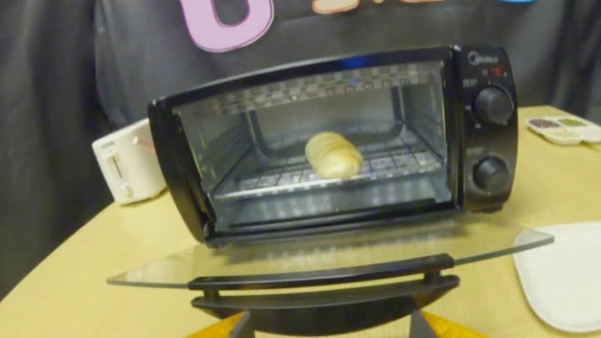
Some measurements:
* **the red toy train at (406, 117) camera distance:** no red toy train in view
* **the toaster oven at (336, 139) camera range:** 34.2 centimetres
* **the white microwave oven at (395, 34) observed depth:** not in the image
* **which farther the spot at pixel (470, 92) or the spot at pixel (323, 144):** the spot at pixel (323, 144)
